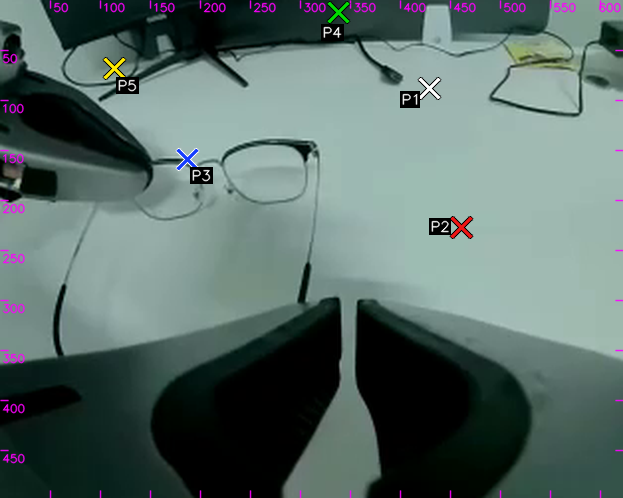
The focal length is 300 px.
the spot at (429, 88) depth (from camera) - 0.265 m
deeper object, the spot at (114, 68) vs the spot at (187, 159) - the spot at (114, 68)
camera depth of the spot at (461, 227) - 0.166 m
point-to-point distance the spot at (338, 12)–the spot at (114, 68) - 0.560 m
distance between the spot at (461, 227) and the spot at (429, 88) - 0.186 m
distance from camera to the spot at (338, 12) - 0.350 m
